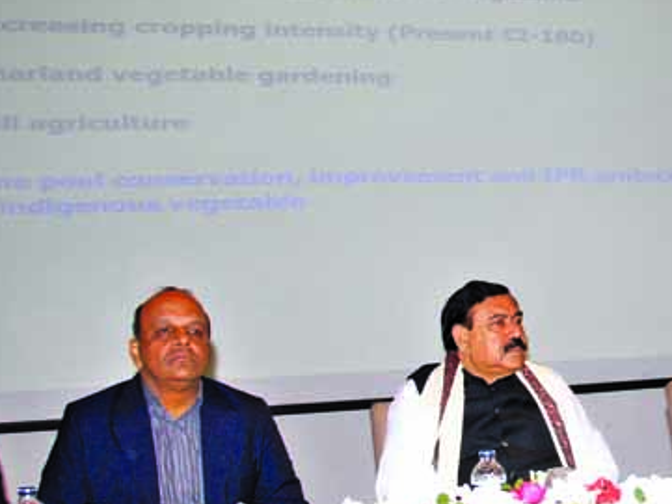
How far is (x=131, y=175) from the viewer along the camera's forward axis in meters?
3.84

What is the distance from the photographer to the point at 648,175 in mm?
4224

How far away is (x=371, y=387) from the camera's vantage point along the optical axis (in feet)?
13.1

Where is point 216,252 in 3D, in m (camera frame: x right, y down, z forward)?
(-0.36, 0.00, 3.89)

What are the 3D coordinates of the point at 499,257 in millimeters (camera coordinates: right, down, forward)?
(541, 18, 4109)

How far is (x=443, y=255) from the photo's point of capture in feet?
13.4

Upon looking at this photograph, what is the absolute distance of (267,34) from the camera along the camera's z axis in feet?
13.0

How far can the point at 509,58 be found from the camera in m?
4.15

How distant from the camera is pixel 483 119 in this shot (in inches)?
162

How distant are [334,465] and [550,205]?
112 centimetres

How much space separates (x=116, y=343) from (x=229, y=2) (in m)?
1.11

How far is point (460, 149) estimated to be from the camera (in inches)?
162

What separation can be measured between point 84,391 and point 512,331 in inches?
55.4

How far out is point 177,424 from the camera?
113 inches

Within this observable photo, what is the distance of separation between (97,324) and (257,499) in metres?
1.18

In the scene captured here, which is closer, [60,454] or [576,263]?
[60,454]

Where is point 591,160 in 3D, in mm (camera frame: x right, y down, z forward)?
(861, -309, 4176)

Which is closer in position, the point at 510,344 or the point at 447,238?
the point at 510,344

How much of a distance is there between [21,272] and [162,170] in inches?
20.1

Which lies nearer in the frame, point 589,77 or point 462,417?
point 462,417

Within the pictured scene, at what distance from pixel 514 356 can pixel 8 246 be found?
1.58 m
